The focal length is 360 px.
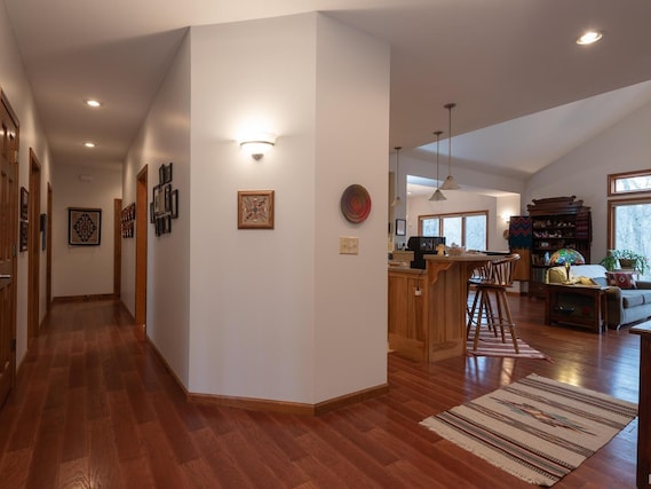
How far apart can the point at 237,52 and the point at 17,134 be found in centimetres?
192

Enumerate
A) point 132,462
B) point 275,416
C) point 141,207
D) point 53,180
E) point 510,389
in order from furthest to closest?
1. point 53,180
2. point 141,207
3. point 510,389
4. point 275,416
5. point 132,462

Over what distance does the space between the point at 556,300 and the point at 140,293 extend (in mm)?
5855

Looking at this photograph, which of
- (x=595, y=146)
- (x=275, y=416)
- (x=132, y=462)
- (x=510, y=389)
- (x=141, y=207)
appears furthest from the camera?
(x=595, y=146)

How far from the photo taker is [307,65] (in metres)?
2.40

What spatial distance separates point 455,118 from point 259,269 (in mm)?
3331

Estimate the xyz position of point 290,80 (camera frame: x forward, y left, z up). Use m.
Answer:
(2.43, 0.24, 1.10)

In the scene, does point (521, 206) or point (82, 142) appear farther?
point (521, 206)

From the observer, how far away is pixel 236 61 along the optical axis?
8.22 ft

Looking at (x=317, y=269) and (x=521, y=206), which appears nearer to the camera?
(x=317, y=269)

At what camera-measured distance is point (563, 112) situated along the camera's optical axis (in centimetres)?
700

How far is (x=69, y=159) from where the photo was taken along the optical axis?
6452mm

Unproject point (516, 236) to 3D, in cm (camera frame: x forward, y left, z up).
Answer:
(867, -453, 19)

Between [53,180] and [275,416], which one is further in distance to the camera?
[53,180]

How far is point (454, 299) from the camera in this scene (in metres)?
3.69

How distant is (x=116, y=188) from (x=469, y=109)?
6.57 m

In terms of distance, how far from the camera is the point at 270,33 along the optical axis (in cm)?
245

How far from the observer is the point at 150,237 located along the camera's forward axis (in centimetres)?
392

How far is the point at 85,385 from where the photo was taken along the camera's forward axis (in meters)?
2.84

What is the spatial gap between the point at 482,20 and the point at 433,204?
9.18 metres

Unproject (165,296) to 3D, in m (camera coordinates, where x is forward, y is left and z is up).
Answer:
(3.30, 1.47, -0.47)

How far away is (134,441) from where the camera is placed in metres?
2.05

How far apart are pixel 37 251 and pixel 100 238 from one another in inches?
126
